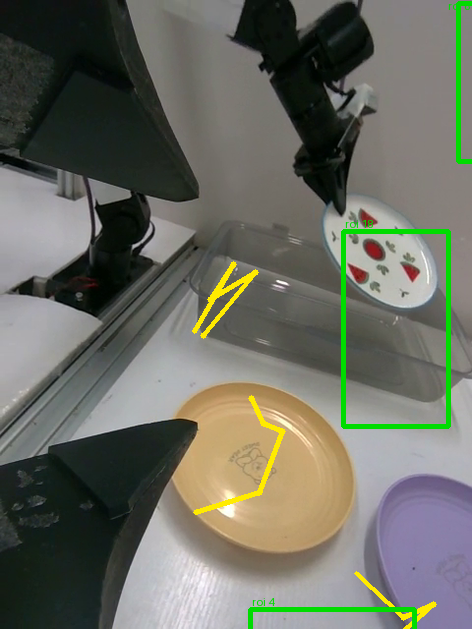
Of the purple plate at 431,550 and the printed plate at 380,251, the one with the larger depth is the printed plate.
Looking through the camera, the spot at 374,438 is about 18.9 inches away.
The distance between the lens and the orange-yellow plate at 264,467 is 15.9 inches.
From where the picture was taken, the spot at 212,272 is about 28.7 inches away.
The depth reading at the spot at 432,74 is 24.9 inches.
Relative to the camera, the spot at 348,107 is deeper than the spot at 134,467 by 17.2 inches.
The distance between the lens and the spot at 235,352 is 21.8 inches.
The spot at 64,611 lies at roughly 2.0 inches from the camera.
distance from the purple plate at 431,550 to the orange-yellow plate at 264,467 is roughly 7.0 inches
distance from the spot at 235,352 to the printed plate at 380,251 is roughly 10.3 inches
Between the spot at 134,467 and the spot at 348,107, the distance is 22.9 inches.
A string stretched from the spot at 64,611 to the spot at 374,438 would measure 19.0 inches.
